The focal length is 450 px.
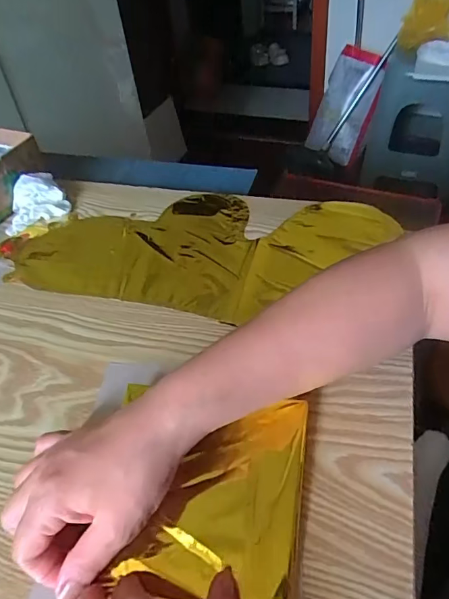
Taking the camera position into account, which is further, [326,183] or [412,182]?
[412,182]

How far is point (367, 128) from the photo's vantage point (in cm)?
201.3

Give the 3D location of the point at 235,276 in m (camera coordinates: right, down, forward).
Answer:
(0.012, -0.025, 0.463)

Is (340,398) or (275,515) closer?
(275,515)

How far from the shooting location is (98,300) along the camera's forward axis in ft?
1.533

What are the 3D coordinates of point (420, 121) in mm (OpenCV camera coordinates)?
(799, -725, 1739)

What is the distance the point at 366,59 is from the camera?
2075 mm

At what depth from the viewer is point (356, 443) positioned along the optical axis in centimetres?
33.5

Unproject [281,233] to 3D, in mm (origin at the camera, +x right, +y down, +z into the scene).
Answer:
(66, -76, 505)

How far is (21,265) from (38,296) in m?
0.062

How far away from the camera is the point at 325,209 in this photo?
0.533 m

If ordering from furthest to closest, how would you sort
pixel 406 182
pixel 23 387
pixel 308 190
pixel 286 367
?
pixel 406 182 > pixel 308 190 > pixel 23 387 > pixel 286 367

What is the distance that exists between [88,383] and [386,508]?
25.1 cm

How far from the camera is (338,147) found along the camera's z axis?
6.821 feet

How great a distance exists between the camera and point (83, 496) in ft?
0.870

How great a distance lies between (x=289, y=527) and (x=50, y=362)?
247 mm

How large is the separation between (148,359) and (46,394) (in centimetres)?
8.7

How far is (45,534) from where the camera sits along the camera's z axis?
0.271 metres

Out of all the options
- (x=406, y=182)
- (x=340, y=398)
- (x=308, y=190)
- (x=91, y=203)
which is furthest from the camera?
(x=406, y=182)

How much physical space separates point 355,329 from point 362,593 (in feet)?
0.498

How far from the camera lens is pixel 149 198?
1.935 feet

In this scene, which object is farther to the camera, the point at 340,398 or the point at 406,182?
the point at 406,182

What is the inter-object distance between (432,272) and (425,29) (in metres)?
2.022
